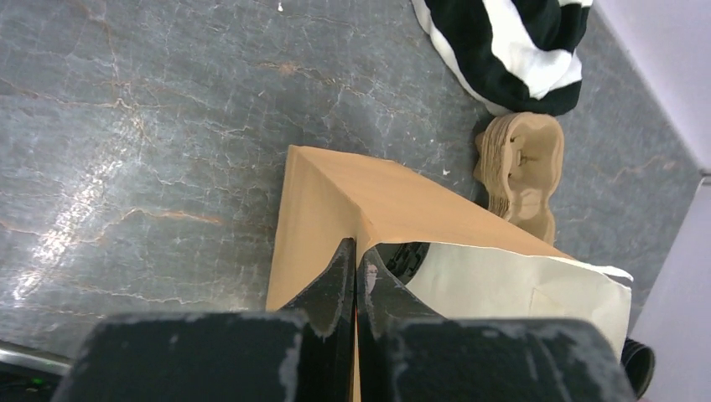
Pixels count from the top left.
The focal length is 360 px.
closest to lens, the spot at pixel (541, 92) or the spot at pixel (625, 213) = spot at pixel (541, 92)
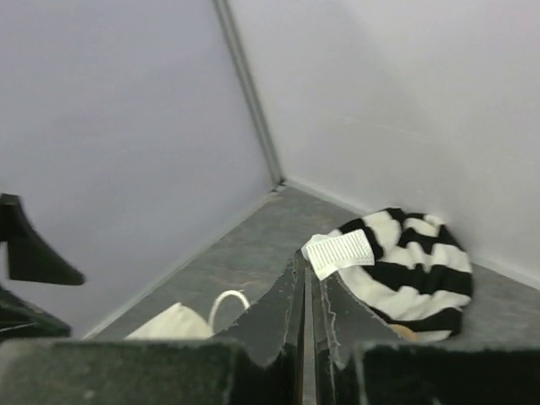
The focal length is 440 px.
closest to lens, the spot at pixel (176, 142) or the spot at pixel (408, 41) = spot at pixel (408, 41)
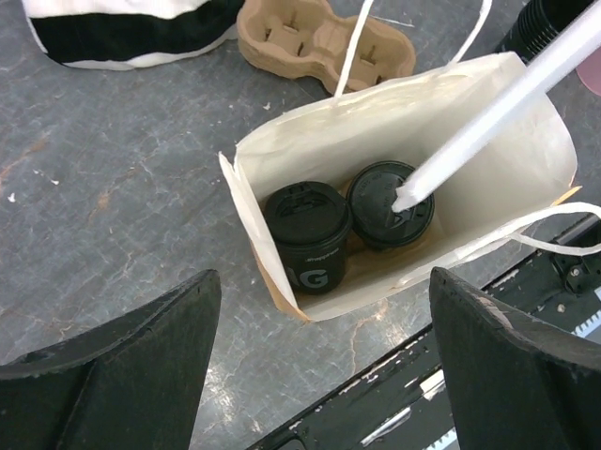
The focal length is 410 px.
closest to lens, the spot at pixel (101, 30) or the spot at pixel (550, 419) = spot at pixel (550, 419)
